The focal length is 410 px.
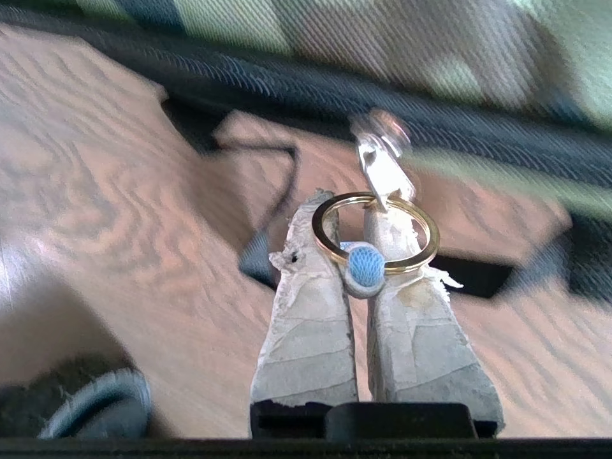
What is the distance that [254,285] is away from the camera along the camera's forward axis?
1.101 ft

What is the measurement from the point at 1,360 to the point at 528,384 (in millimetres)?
710

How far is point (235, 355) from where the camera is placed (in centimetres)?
37.2

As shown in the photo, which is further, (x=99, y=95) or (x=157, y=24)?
(x=99, y=95)

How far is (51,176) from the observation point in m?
0.420

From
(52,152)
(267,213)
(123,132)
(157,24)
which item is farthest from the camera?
(52,152)

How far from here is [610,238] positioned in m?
0.112

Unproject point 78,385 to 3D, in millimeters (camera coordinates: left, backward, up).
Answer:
(209, -377, -144)

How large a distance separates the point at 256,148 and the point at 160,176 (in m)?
0.102

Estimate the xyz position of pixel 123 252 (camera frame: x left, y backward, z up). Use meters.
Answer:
(0.179, -0.403, -0.022)

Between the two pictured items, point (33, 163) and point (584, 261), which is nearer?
point (584, 261)

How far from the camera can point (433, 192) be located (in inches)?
9.61

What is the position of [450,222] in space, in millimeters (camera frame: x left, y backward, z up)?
(-87, -245, 4)

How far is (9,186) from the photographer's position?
462mm

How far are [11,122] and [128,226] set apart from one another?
0.585 ft

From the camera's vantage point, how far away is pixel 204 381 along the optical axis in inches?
15.97

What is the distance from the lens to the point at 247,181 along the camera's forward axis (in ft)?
1.012

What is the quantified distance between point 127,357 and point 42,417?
0.364ft

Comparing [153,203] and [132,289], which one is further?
[132,289]

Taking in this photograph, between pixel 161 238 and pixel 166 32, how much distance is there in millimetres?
292

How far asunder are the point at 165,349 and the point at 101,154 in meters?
0.200

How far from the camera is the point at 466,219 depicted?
0.240m

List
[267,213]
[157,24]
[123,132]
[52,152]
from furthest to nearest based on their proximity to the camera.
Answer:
[52,152] → [123,132] → [267,213] → [157,24]
